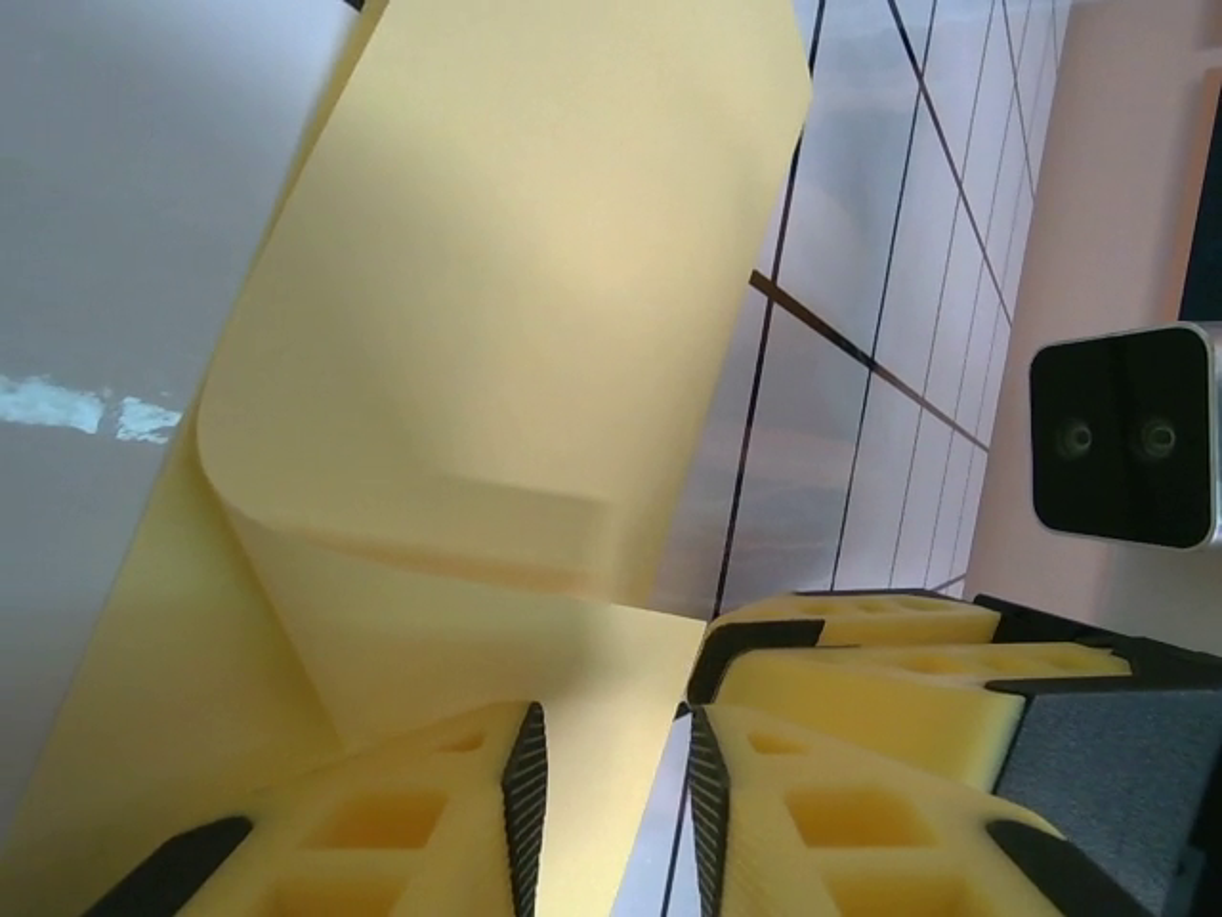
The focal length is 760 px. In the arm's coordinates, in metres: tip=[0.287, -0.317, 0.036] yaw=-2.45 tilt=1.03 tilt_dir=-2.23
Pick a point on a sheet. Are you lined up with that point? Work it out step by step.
Sheet: at (516, 289)
Going straight down, the gripper lands at: (491, 689)
Gap right in the image ≈ 0.016 m
Gap up in the image ≈ 0.053 m
Image right, in the arm's axes = (cos(yaw), sin(yaw)) = (cos(-2.45), sin(-2.45)) = (-0.770, -0.638)
Image up, in the arm's axes = (-sin(yaw), cos(yaw)) = (0.638, -0.770)
Move = gap right × image right + gap up × image up = 0.016 × (-0.770, -0.638) + 0.053 × (0.638, -0.770) = (0.021, -0.051) m
Goal = tip + move = (0.287, -0.317) + (0.021, -0.051) = (0.308, -0.368) m
Length of the move = √(0.021² + (-0.051)²) = 0.055 m
Lined up (within 0.02 m)? 0.055 ≥ 0.02, so no
